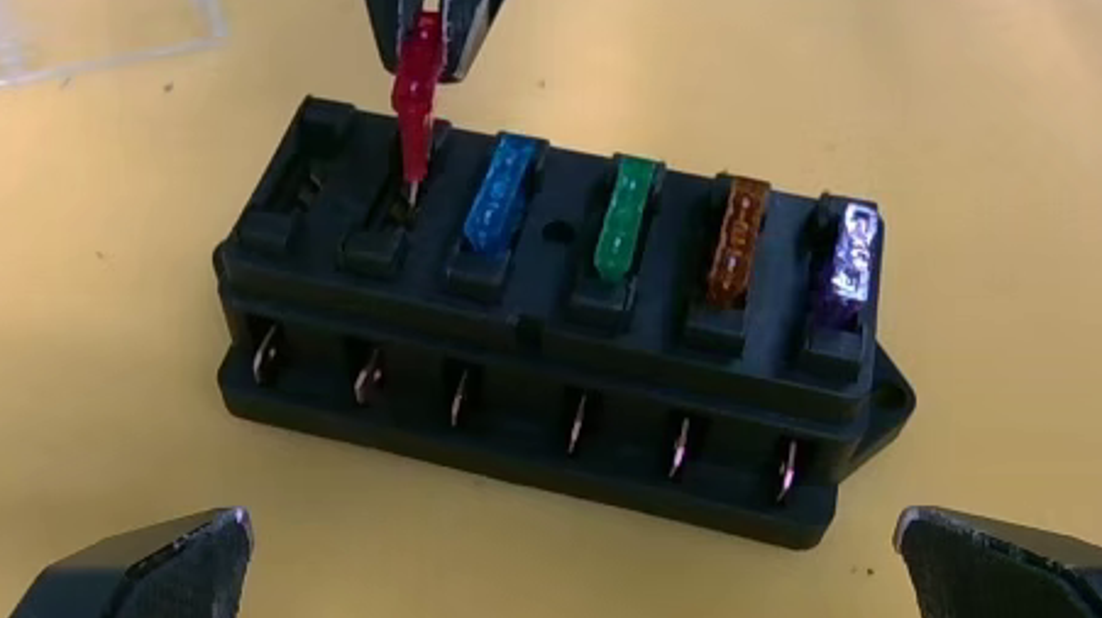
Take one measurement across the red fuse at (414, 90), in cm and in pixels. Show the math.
Actual size ≈ 2.5 cm
Opposite edges: (403, 183), (424, 11)
Size in pixels = √((424 − 403)² + (183 − 11)²) = 173 px
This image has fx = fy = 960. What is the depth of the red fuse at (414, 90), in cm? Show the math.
Depth = focal length × actual size / size in pixels = 960 × 2.5 / 173 = 13.9 cm
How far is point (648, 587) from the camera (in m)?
0.15
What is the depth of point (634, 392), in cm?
13.8
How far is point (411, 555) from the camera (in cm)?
15.1
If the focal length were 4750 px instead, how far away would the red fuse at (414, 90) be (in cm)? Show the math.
Depth = focal length × actual size / size in pixels = 4750 × 2.5 / 173 = 68.6 cm
